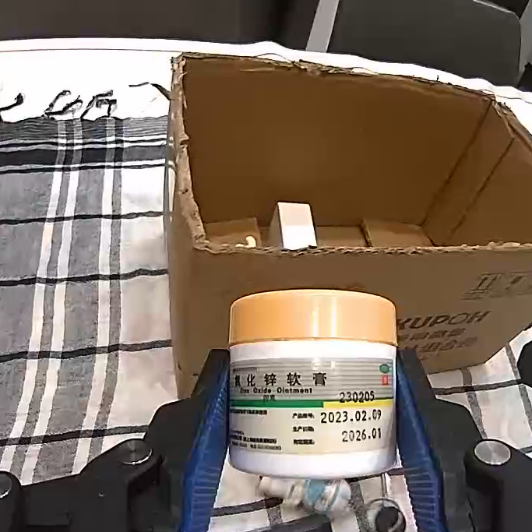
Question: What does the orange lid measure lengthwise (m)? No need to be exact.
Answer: Around 0.04 m, longest side.

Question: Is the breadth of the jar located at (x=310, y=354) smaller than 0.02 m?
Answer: no

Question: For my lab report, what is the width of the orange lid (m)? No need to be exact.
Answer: That'd be about 0.01 m.

